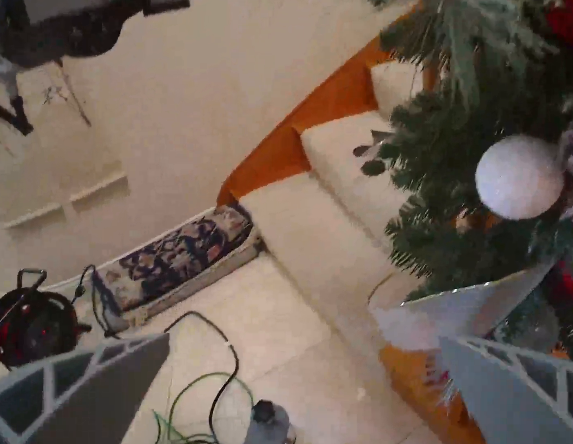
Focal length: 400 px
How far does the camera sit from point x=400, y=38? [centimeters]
I'd say 31 centimeters.

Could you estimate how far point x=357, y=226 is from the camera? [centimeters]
That's 143 centimeters.

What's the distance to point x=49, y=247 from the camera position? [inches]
Looks like 61 inches.

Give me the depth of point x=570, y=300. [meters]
Point x=570, y=300 sits about 0.36 meters away.

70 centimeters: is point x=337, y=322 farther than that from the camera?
yes

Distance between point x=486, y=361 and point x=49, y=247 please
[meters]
Close to 1.78 meters.

